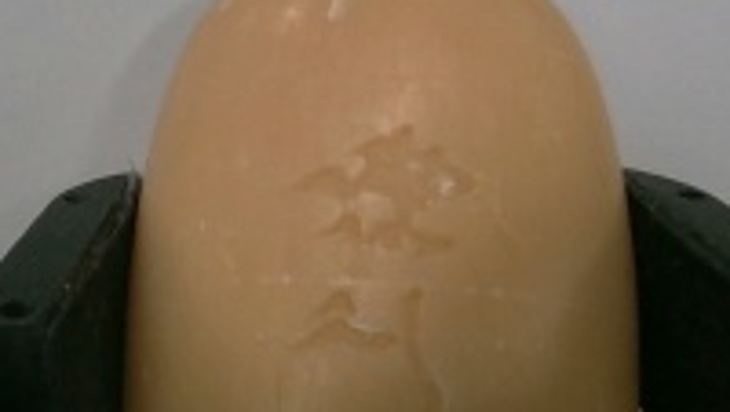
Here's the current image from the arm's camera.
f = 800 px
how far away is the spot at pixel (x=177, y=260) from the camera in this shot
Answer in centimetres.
around 7.8 cm
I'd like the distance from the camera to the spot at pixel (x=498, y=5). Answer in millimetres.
around 87 mm
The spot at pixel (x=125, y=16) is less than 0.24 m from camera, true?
yes
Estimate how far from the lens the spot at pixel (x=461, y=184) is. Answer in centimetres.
around 7.7 cm
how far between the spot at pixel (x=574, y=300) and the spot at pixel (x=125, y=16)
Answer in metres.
around 0.078 m
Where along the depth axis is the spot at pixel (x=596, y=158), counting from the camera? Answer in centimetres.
around 8.6 cm
